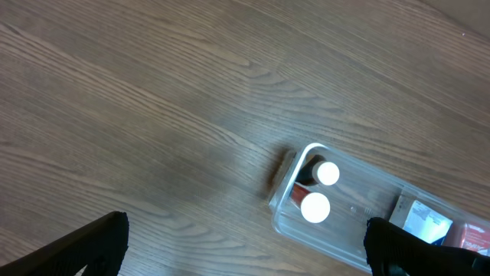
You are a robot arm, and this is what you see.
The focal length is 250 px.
**Which way must the camera pan, left or right, for the container at 366,194 to leave the frame without ever passing the middle?**
Left

**If the goal is to get the container at 366,194 nearer the photo's vertical midline, should I tap its left or right side?**
Right

